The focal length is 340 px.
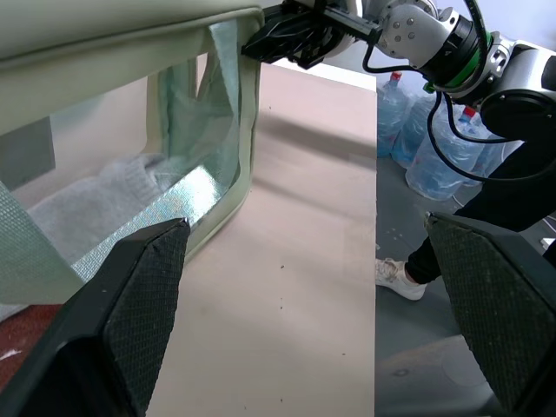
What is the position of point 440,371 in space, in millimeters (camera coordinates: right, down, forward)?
(172, 175, 365)

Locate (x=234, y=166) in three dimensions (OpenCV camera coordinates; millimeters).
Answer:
(-34, -33, 262)

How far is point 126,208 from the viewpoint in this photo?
24.5cm

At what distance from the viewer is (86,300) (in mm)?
62

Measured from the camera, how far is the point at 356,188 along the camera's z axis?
34.5 cm

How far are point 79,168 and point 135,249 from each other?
0.887 ft

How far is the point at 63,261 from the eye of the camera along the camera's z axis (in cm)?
13.5

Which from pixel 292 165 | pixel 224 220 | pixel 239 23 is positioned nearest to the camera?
pixel 239 23

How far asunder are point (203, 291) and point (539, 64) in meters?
0.337

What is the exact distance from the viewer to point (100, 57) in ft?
0.401

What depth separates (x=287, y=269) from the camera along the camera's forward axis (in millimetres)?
246

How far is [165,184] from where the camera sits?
258 mm

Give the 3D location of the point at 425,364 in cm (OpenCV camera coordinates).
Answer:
(16.1, 17.3, 37.8)

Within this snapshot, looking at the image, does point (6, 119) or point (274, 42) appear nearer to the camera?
point (6, 119)

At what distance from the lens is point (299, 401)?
0.176 metres

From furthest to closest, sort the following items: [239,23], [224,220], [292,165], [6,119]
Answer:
[292,165] > [224,220] > [239,23] > [6,119]

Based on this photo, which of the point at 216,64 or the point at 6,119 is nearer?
the point at 6,119

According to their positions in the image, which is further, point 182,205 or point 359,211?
point 359,211

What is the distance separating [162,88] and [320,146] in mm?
202

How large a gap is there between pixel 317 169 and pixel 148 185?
0.175 metres

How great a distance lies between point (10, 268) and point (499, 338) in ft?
0.481

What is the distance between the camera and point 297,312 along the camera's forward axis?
22.0 centimetres

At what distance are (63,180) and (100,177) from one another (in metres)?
0.047
